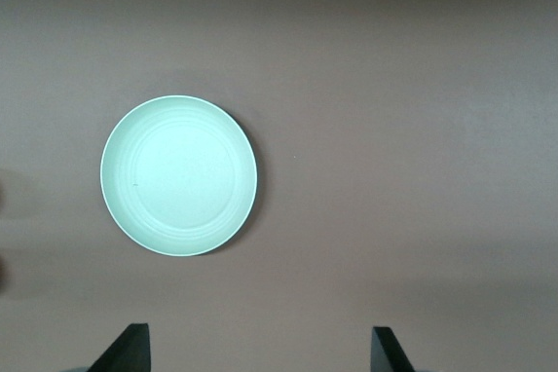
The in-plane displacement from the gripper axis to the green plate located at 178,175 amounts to 146 mm to the left and 45 mm up.
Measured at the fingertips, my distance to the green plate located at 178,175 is 423 mm.
